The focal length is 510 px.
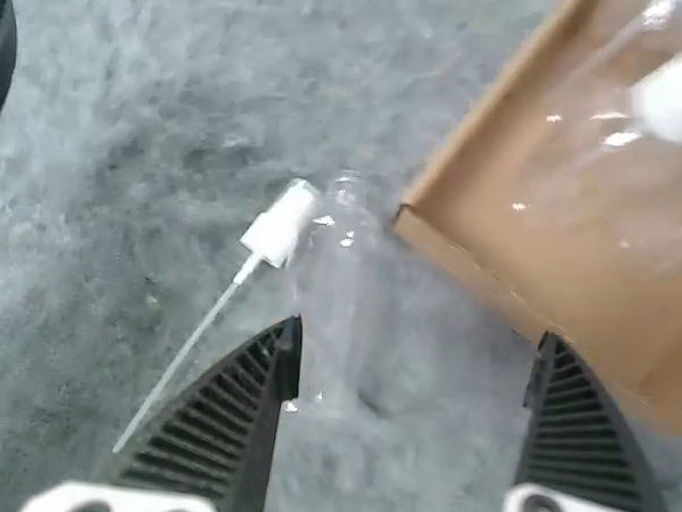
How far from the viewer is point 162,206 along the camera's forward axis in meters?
0.27

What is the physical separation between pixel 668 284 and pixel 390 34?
0.20m

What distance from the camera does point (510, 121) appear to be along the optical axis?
0.27 m

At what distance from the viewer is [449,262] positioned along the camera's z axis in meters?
0.24

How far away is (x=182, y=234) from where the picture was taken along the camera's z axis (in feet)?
0.87

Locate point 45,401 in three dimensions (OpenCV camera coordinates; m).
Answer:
(-0.141, 0.070, 0.252)

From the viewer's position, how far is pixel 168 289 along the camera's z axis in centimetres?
26.0

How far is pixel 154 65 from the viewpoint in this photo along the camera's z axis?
0.28m

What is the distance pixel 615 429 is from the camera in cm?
9.0

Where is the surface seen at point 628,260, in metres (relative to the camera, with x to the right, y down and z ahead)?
(0.147, 0.002, 0.260)

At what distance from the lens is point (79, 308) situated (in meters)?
0.26

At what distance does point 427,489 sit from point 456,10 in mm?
255

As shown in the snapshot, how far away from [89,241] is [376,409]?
166mm

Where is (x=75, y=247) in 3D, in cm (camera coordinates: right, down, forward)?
(-13.3, -0.4, 26.4)

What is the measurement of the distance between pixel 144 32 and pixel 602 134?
25.3 centimetres

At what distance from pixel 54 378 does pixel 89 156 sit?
4.45 inches

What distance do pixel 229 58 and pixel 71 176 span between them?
0.10 meters

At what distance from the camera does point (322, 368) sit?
0.828 feet
